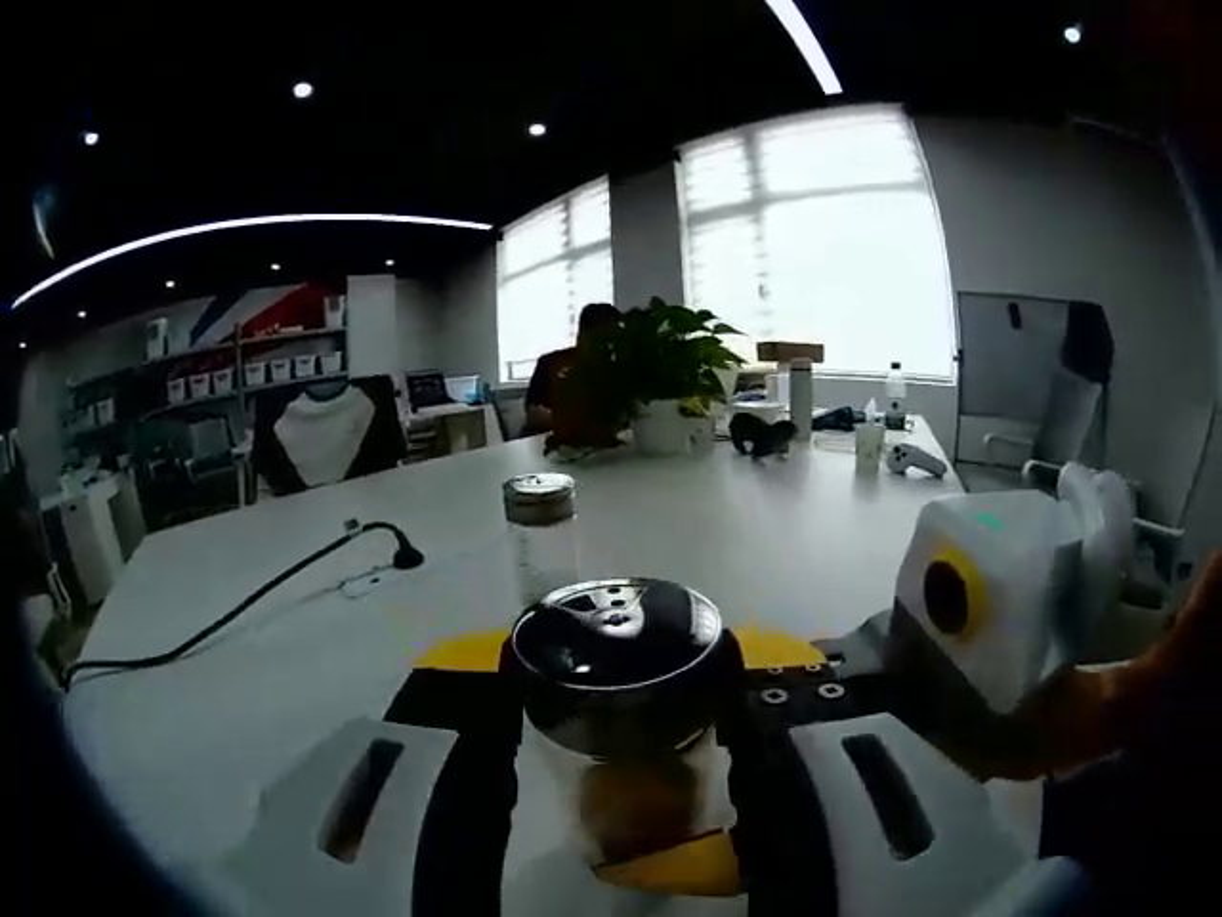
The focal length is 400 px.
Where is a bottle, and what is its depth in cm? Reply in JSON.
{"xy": [541, 507], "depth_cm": 26.9}
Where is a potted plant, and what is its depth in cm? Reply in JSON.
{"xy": [646, 373], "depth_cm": 90.0}
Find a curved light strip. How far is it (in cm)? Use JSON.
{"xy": [388, 218], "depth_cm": 267.6}
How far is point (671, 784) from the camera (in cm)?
15.6
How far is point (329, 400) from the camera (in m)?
0.893
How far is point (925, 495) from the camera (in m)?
0.527
